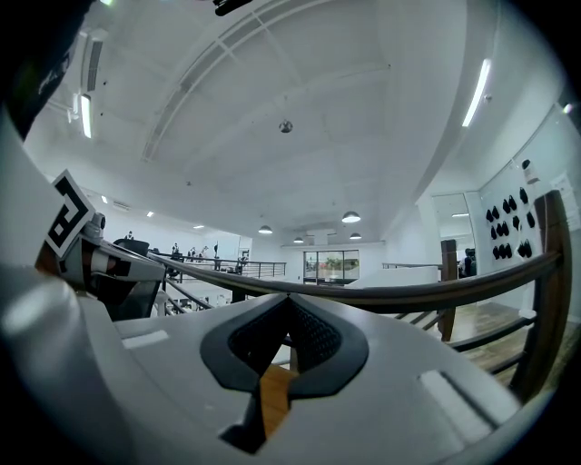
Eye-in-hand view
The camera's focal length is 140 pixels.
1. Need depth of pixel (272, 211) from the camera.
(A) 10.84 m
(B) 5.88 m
B
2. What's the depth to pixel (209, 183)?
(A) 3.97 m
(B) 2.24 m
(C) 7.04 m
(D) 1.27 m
A
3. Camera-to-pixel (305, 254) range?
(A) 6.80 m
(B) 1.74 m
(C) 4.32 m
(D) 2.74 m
A
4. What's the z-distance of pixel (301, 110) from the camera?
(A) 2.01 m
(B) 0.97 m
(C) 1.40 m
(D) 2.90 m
A
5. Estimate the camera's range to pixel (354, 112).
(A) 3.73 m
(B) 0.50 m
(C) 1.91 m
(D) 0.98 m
C
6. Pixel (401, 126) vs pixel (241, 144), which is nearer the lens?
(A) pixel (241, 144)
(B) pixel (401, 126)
B
